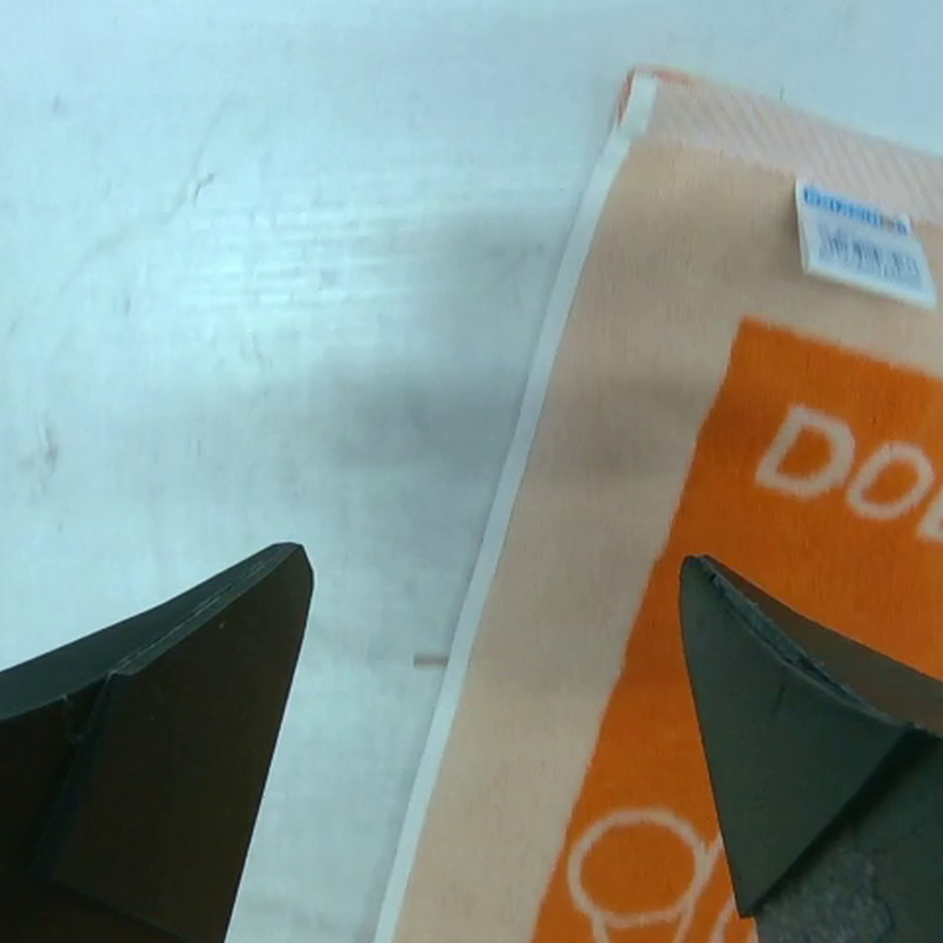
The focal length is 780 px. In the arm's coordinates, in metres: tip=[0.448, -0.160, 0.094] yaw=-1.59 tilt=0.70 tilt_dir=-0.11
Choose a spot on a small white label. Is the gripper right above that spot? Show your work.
Small white label: pixel (855, 244)
Where the gripper would land: (483, 487)
Gap right in the picture ≈ 0.104 m
Gap up in the picture ≈ 0.070 m
Picture right, in the arm's axes = (cos(yaw), sin(yaw)) = (cos(-1.59), sin(-1.59)) = (-0.019, -1.000)
Picture up, in the arm's axes = (-sin(yaw), cos(yaw)) = (1.000, -0.019)
Move = gap right × picture right + gap up × picture up = 0.104 × (-0.019, -1.000) + 0.070 × (1.000, -0.019) = (0.068, -0.105) m
Target = tip + move = (0.448, -0.160) + (0.068, -0.105) = (0.516, -0.265) m
Length of the move = √(0.068² + (-0.105)²) = 0.125 m
Lined up (within 0.02 m)? 0.125 ≥ 0.02, so no
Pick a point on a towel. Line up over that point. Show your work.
Towel: pixel (920, 470)
Where the gripper would land: (483, 487)
Gap right in the picture ≈ 0.131 m
Gap up in the picture ≈ 0.006 m
Picture right, in the arm's axes = (cos(yaw), sin(yaw)) = (cos(-1.59), sin(-1.59)) = (-0.019, -1.000)
Picture up, in the arm's axes = (-sin(yaw), cos(yaw)) = (1.000, -0.019)
Move = gap right × picture right + gap up × picture up = 0.131 × (-0.019, -1.000) + 0.006 × (1.000, -0.019) = (0.004, -0.131) m
Target = tip + move = (0.448, -0.160) + (0.004, -0.131) = (0.452, -0.291) m
Length of the move = √(0.004² + (-0.131)²) = 0.131 m
Lined up before moving (within 0.02 m)? 0.131 ≥ 0.02, so no
